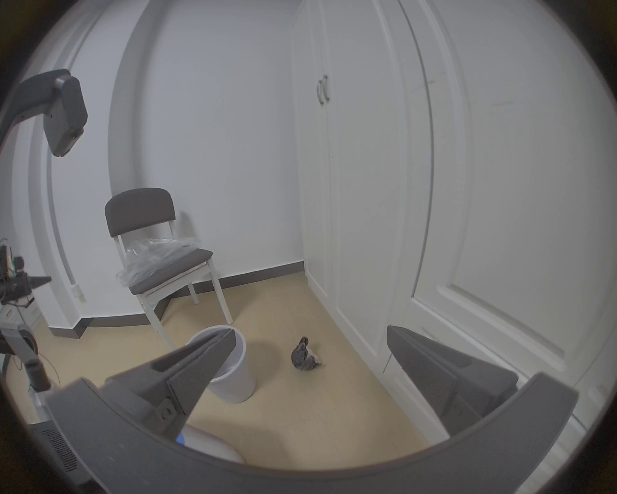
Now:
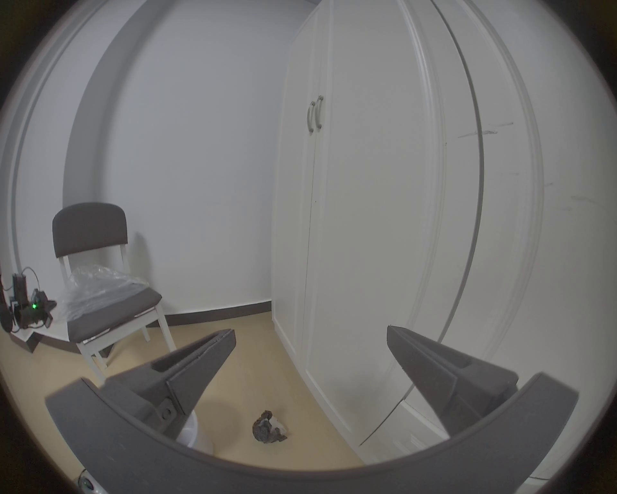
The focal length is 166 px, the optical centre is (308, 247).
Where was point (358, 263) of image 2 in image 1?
[366, 193]
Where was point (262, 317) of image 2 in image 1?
[297, 275]
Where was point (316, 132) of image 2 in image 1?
[326, 104]
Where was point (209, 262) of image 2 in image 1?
[247, 229]
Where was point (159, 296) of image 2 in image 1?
[210, 253]
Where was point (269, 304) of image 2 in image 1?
[302, 263]
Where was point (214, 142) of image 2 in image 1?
[239, 126]
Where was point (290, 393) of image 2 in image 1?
[323, 332]
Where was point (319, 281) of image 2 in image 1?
[341, 219]
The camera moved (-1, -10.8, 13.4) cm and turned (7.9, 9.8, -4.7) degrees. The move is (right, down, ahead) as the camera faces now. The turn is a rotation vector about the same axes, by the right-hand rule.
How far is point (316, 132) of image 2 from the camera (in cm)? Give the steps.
Match in image 1: (326, 104)
Lens distortion: too large to triangulate
Depth by eye ~ 43.2 cm
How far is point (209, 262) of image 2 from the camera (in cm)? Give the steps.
Match in image 1: (247, 229)
Lens distortion: too large to triangulate
Depth by eye ~ 90.9 cm
